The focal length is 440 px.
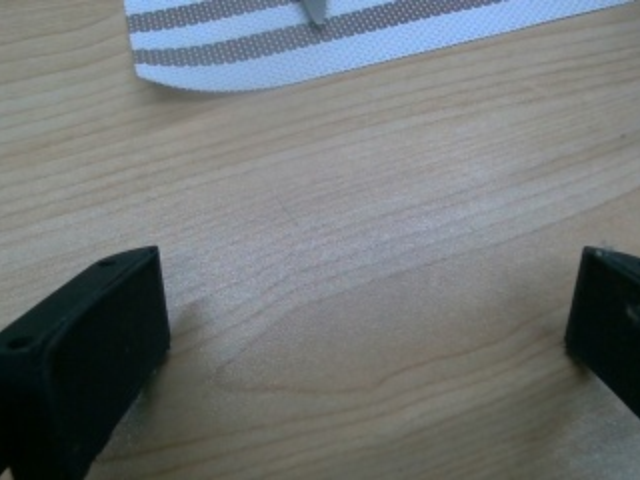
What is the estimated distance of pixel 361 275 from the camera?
105mm

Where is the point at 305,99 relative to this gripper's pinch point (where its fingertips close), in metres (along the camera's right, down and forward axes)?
(-0.015, -0.050, 0.017)

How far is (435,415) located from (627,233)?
0.228ft

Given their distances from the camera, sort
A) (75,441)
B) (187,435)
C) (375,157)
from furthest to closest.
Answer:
1. (375,157)
2. (187,435)
3. (75,441)

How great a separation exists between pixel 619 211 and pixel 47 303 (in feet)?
0.428

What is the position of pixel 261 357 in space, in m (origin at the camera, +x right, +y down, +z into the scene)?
(-0.013, 0.026, 0.096)

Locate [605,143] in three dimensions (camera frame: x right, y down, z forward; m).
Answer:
(0.082, -0.028, 0.123)

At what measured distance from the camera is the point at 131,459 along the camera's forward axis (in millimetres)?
87

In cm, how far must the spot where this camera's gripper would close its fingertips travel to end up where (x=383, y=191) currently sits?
2.2

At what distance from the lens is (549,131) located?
0.125 m

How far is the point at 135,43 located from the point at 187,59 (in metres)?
0.019

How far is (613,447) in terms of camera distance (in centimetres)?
8.7

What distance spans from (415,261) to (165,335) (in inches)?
2.37

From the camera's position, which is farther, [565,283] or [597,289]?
[565,283]

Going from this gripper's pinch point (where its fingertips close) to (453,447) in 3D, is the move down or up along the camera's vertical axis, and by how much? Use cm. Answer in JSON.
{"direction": "down", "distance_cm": 3.4}

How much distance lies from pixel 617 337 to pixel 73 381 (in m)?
0.088

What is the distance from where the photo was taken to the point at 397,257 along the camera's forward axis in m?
0.107

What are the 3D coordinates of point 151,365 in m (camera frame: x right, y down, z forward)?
(-0.034, 0.025, 0.087)

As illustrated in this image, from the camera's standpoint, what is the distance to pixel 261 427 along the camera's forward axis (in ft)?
0.294

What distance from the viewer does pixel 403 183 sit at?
0.117m

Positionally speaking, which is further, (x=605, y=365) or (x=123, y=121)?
(x=123, y=121)

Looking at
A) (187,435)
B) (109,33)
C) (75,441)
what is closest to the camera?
(75,441)

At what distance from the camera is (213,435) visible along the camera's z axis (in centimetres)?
8.9

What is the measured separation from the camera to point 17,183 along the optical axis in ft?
0.385

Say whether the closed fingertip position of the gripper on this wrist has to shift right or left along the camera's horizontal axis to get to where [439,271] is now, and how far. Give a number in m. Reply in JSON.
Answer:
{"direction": "right", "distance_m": 0.018}

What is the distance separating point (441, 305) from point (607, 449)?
0.142 feet

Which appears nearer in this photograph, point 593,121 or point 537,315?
point 537,315
